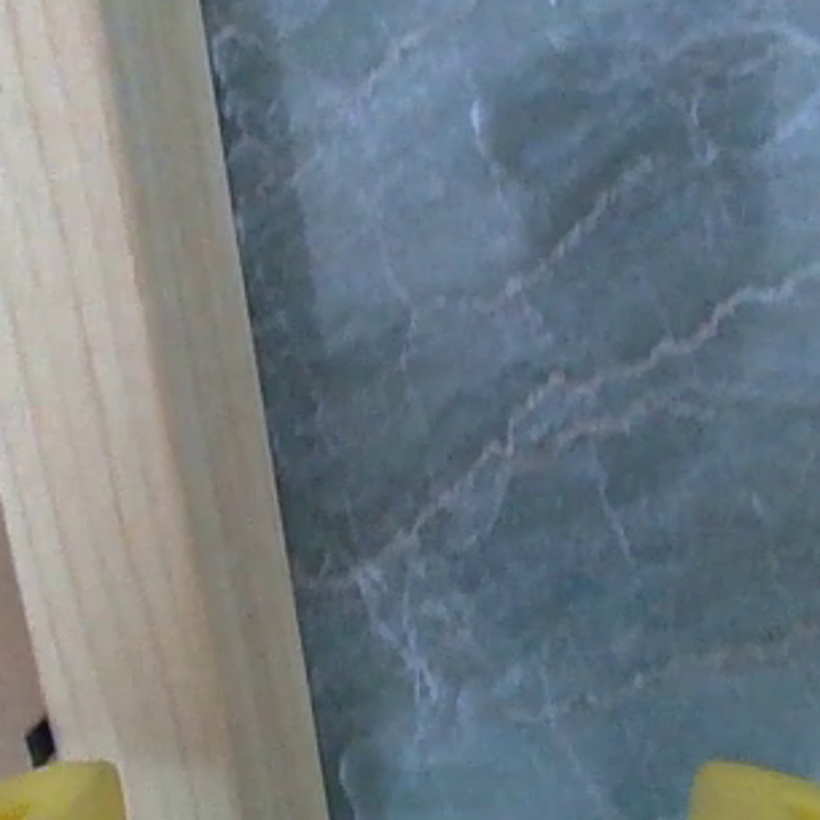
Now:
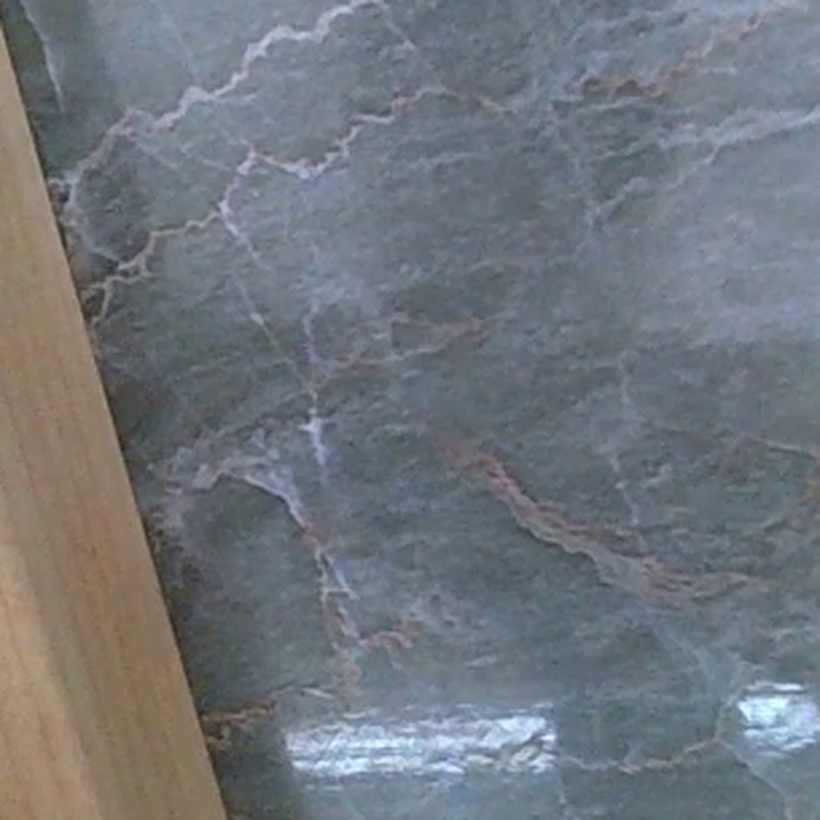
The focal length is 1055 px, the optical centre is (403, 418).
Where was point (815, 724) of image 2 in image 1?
out of view
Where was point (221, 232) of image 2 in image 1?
out of view
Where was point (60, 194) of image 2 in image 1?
out of view
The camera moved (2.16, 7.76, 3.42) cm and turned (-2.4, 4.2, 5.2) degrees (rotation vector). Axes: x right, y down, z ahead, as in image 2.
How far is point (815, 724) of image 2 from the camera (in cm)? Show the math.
In image 1: out of view, so can't triangulate
Depth: about 10.9 cm
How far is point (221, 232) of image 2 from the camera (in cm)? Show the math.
In image 1: out of view, so can't triangulate
Depth: about 9.9 cm
